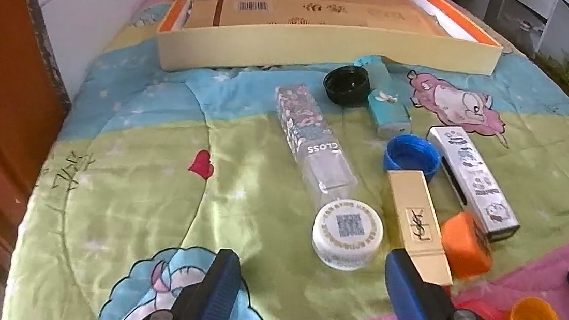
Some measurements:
1. What width must the gripper clear to close on the white lid at <347, 232>? Use a full sentence.
The width of the white lid at <347, 232> is 28 millimetres.
2. Depth comparison between the white lid at <347, 232> and the black cap at <347, 88>: which is farther? Use a full sentence.
Of the white lid at <347, 232> and the black cap at <347, 88>, the more remote from the camera is the black cap.
3. Give the 3D distance separating the black cap at <347, 88> and the blue cap at <408, 153>. Use a full sentence.
The estimated distance from the blue cap at <408, 153> to the black cap at <347, 88> is 62 millimetres.
